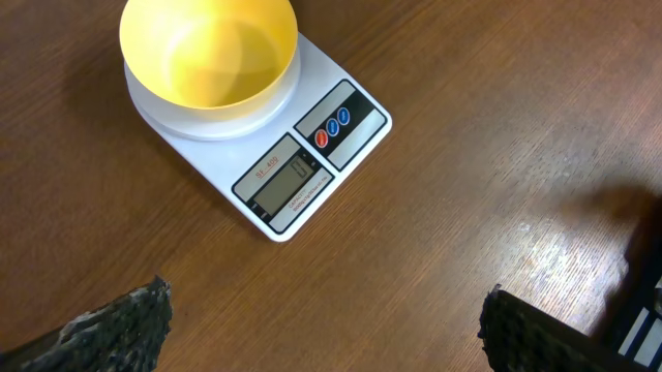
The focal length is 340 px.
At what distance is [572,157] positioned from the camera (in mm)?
333

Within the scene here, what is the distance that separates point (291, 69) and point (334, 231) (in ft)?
0.461

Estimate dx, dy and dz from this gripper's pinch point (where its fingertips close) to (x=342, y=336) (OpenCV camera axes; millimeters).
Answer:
(11, 88, 177)

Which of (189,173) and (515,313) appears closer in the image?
(515,313)

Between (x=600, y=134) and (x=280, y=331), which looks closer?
(x=280, y=331)

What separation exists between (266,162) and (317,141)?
1.85 inches

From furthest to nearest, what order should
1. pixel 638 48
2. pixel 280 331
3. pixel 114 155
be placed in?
pixel 638 48, pixel 114 155, pixel 280 331

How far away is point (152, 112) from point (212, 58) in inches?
2.55

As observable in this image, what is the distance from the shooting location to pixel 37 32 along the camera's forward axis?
0.309 meters

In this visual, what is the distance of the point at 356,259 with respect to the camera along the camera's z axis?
0.944 feet

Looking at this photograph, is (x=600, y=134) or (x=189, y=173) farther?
(x=600, y=134)

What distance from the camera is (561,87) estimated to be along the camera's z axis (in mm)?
351

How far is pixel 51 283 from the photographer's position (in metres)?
0.261

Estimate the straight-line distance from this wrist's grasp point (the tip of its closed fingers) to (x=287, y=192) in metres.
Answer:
0.188

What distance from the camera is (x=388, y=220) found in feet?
0.979

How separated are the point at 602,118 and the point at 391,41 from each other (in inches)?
9.25

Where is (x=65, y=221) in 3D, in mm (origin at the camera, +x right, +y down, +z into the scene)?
(-217, 29, 272)

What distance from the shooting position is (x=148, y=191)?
28.4 centimetres

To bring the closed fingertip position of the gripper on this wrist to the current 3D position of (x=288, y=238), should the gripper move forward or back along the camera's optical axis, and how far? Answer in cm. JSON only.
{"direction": "forward", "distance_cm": 17.8}

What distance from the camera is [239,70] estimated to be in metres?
0.274

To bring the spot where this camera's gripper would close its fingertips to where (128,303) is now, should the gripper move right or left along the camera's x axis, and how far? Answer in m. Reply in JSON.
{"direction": "left", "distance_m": 0.046}

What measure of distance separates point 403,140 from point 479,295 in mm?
154

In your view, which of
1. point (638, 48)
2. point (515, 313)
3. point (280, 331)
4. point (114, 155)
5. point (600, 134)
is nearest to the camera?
point (515, 313)

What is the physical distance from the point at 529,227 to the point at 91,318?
336 millimetres

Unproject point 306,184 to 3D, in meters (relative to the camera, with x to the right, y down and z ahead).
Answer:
(-0.020, -0.002, 0.281)

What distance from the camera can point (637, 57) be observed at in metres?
0.370

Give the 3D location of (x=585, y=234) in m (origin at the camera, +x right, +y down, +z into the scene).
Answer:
(0.242, 0.045, 0.315)
